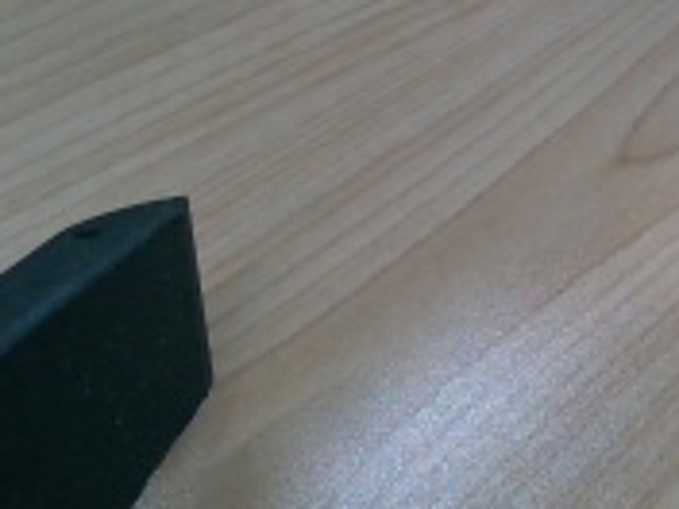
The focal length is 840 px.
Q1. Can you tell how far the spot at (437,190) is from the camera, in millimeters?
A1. The spot at (437,190) sits about 170 mm away.

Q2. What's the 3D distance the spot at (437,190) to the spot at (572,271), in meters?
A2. Straight line: 0.033 m.

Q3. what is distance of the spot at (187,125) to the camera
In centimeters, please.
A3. Close to 19.3 cm.

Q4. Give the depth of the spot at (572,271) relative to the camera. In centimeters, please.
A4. It's roughly 15.4 cm from the lens.

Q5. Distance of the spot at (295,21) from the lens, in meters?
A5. Maybe 0.211 m.

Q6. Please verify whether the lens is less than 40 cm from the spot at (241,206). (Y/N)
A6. Y

